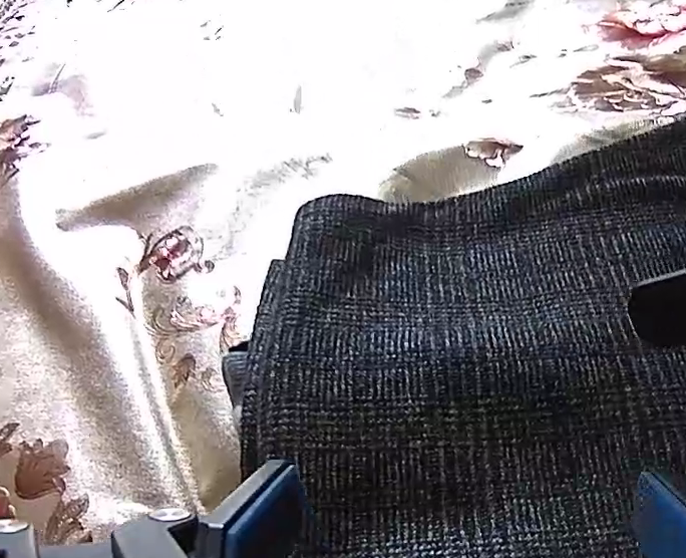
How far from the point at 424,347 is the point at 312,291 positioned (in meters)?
0.045

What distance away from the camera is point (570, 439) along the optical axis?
199mm

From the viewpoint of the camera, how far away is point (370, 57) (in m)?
0.498

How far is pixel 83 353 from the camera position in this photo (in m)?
0.305

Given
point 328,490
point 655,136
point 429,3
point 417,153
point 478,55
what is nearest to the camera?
point 328,490

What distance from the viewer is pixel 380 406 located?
20.9cm

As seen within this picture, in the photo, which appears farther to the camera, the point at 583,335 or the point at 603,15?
the point at 603,15

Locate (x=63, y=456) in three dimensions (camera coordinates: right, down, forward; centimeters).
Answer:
(-10.8, 6.6, 26.6)

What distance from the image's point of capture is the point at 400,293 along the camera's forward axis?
0.802 ft

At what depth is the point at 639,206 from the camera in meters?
0.267

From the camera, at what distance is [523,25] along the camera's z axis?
520 millimetres

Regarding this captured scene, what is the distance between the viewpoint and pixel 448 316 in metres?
0.234

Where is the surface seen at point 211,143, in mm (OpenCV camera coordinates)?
(-77, -77, 421)

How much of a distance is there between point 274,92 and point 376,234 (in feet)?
0.748

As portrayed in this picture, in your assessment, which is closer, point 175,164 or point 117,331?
point 117,331

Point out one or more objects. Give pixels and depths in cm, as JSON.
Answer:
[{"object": "floral bedspread", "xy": [261, 59], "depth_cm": 51.2}]

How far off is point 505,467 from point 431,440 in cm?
2.2

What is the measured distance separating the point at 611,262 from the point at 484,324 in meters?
0.055
